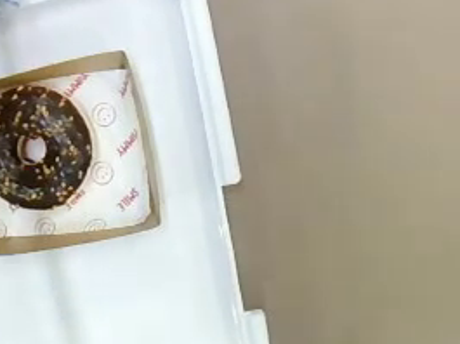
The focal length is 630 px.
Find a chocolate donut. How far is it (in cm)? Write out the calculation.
Location: (32, 174)
Edge pixels: (33, 86), (33, 209)
Size in pixels = 209 - 86 = 123 px
Physical size ≈ 9.4 cm
Depth = focal length · physical size / size in pixels = 630 · 9.4 / 123 = 48.1 cm
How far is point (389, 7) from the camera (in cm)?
42.9
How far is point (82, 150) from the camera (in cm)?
45.8
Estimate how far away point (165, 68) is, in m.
0.452
